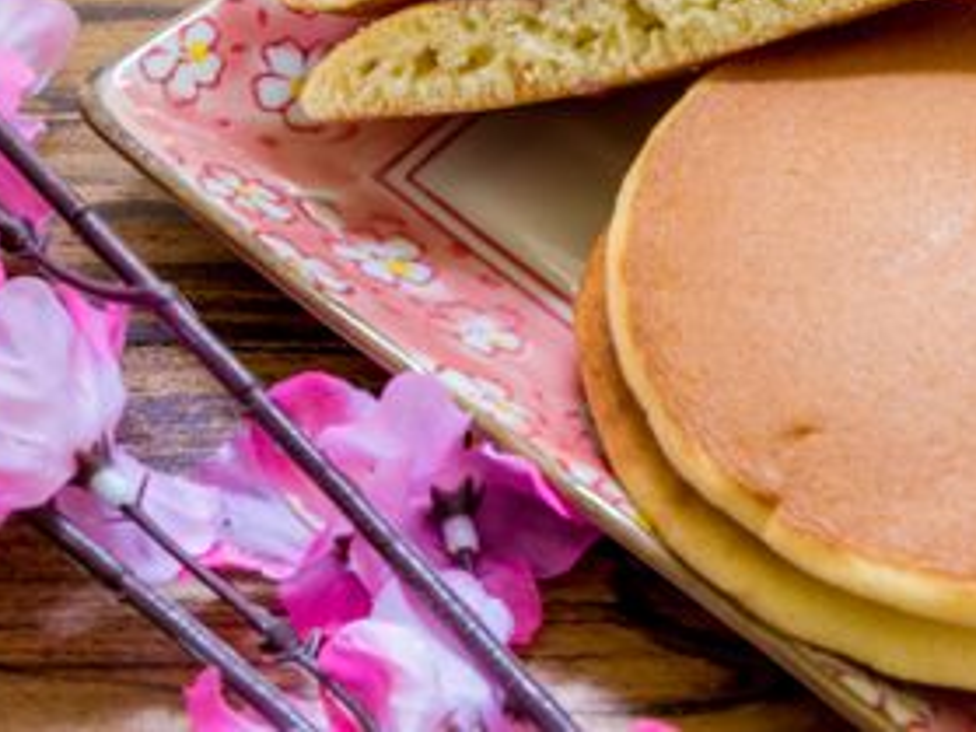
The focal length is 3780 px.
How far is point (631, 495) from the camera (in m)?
0.44
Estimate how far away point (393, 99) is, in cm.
49.1
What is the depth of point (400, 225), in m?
0.49
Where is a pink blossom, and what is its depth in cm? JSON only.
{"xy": [404, 488], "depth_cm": 43.8}
